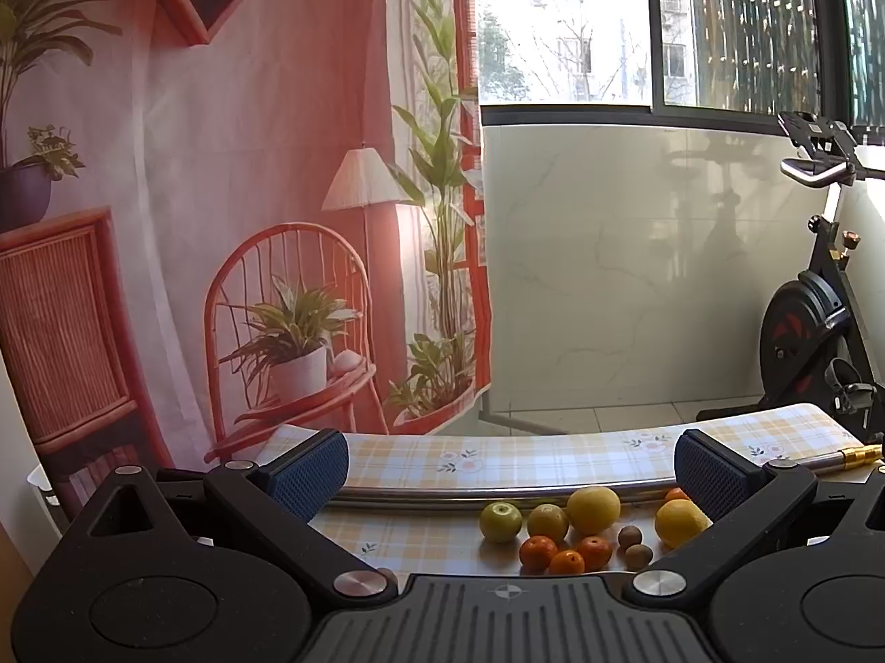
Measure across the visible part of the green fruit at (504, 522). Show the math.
True span ~ 4.7 cm
Endpoints: (479, 522), (522, 522)
Span in pixels = 522 - 479 = 43 px
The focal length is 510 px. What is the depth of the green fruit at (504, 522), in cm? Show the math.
Depth = focal length * true span / span in pixels = 510 * 4.7 / 43 = 55.7 cm
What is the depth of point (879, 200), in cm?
125.7
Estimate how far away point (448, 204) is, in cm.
127.8
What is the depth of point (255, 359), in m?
0.824
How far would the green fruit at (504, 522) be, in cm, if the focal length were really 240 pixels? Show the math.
Depth = focal length * true span / span in pixels = 240 * 4.7 / 43 = 26.2 cm
